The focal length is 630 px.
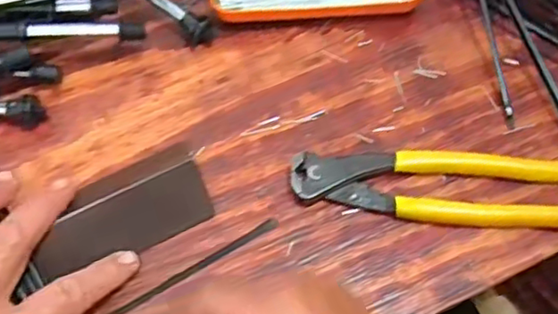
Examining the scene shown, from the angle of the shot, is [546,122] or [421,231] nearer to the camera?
[421,231]

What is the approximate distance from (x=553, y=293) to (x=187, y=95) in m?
0.55

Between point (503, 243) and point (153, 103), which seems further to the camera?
point (153, 103)

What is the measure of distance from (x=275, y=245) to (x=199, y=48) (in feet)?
0.50

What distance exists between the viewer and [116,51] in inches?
16.81

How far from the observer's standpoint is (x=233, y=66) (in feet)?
1.37

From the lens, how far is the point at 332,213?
1.210 ft

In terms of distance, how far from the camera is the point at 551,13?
429 millimetres

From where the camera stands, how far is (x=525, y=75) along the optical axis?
415mm

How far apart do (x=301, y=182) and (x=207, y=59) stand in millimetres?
118

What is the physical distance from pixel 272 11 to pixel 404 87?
0.339 ft

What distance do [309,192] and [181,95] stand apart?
11.0cm

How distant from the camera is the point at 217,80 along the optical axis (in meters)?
0.41

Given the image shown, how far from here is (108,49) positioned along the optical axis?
1.404 ft

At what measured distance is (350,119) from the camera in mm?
398

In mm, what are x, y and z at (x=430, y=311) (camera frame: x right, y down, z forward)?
(82, 84, 345)

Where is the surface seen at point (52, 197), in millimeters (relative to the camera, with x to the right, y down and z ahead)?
(-123, 22, 334)

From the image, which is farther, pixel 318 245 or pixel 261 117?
pixel 261 117

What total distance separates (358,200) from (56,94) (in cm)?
20.8

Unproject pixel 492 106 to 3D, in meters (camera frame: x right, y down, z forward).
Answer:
(0.135, -0.032, 0.404)

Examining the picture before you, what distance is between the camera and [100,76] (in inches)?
16.35
